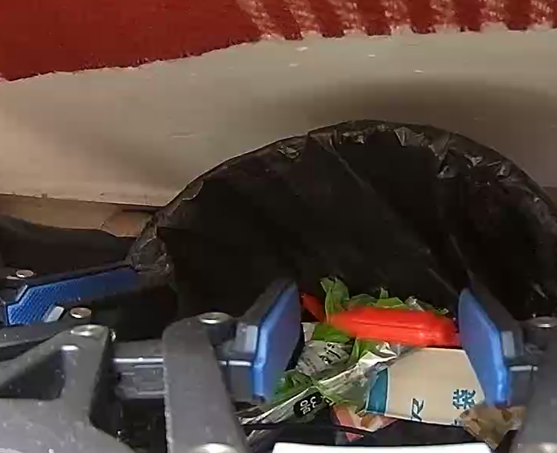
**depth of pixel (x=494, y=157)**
About 0.24 meters

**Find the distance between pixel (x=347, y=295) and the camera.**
About 0.42 meters

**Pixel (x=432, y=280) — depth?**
About 0.36 meters

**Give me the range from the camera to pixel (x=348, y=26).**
About 0.16 meters

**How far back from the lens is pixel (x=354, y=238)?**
About 0.35 meters

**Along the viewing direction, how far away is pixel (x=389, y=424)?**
About 0.41 meters

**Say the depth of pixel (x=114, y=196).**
About 0.73 meters

